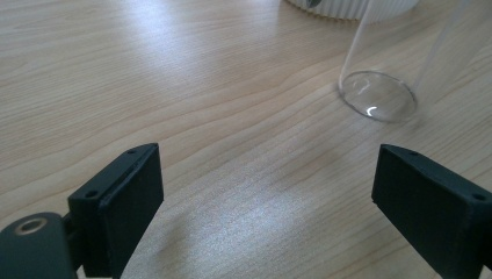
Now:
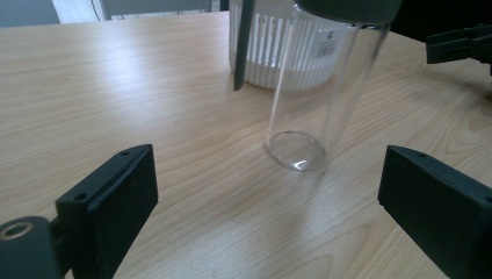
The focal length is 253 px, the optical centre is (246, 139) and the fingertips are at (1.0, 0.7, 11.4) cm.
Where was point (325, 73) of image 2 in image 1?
out of view
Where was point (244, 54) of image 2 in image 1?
out of view
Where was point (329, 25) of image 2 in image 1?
out of view
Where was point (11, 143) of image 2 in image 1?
[37, 85]
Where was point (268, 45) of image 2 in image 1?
out of view
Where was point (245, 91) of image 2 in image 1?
[302, 22]
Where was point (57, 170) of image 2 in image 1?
[88, 116]
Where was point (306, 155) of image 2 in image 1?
[392, 101]
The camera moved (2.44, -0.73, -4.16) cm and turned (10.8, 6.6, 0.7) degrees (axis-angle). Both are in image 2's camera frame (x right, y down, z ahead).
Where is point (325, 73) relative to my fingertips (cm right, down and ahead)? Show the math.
In image 1: out of view, so can't triangulate
Depth ~ 15.1 cm
Right of the camera = (x - centre x) * depth / focal length = (325 - 246) * 15.1 / 253 = 4.7 cm
Down from the camera = (y - centre y) * depth / focal length = (73 - 139) * 15.1 / 253 = -3.9 cm
From the fingertips = (right, down, depth) - fingertips = (4.7, -3.9, 15.1) - (1.0, 0.7, 11.4) = (3.7, -4.6, 3.7) cm
Would closing now pinch that exact spot? no
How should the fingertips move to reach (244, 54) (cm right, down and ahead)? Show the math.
In image 1: out of view, so can't triangulate
Depth ~ 16.1 cm
Right of the camera = (x - centre x) * depth / focal length = (244 - 246) * 16.1 / 253 = -0.1 cm
Down from the camera = (y - centre y) * depth / focal length = (54 - 139) * 16.1 / 253 = -5.4 cm
From the fingertips = (right, down, depth) - fingertips = (-0.1, -5.4, 16.1) - (1.0, 0.7, 11.4) = (-1.1, -6.1, 4.7) cm
Would closing now pinch that exact spot? no
